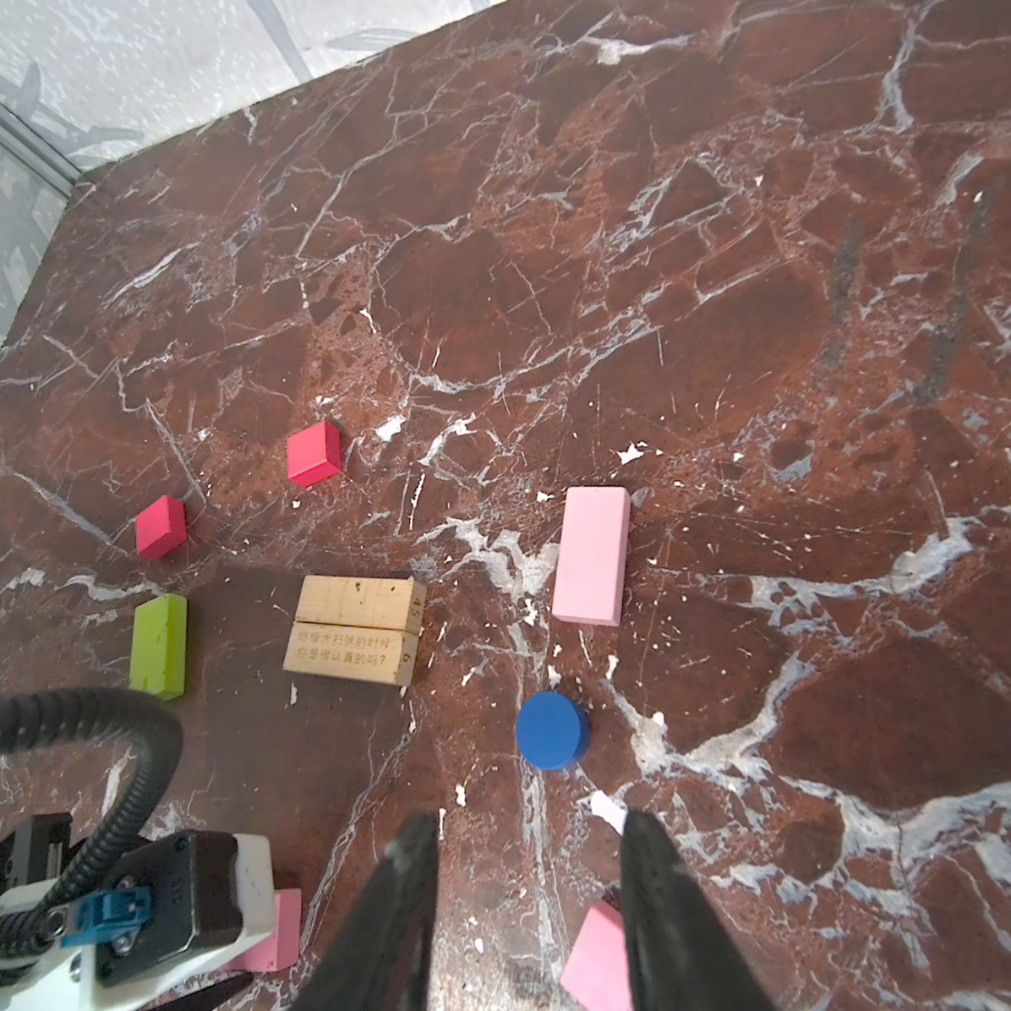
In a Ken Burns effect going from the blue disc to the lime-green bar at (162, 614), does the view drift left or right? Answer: left
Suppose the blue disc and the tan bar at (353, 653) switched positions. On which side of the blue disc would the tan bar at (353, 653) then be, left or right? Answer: right
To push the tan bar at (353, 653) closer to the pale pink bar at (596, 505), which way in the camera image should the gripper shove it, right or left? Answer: right
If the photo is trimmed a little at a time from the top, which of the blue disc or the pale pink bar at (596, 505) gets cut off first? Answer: the pale pink bar
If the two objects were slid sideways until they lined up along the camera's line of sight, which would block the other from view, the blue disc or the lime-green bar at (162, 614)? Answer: the blue disc
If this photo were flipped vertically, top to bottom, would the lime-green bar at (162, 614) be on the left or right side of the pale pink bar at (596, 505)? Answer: left
